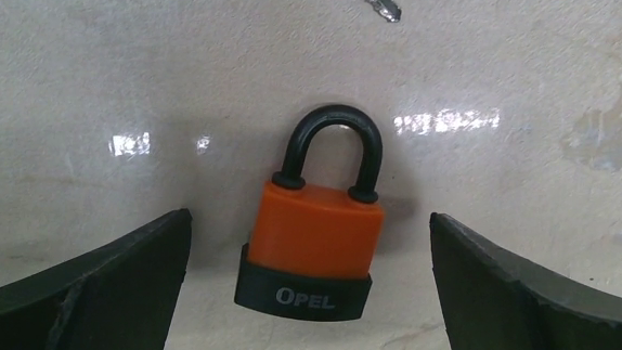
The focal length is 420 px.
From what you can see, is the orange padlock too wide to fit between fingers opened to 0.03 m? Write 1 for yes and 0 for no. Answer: 1
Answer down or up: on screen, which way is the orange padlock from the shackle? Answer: down
